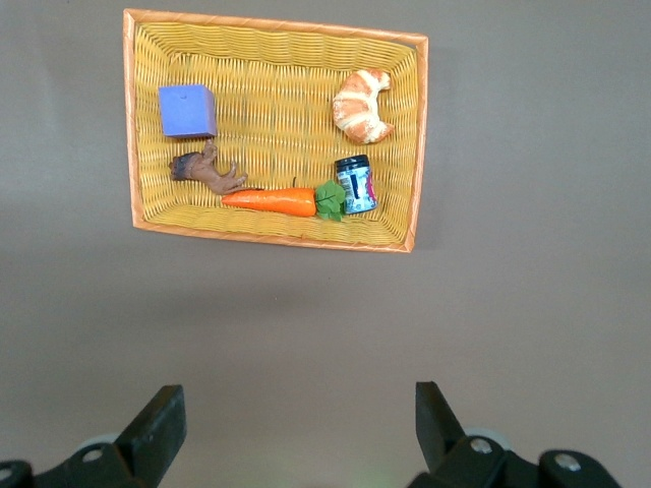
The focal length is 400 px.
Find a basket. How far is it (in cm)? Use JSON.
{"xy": [275, 73], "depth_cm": 56.7}
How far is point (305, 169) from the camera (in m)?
0.59
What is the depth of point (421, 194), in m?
0.59
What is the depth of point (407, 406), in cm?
64.8
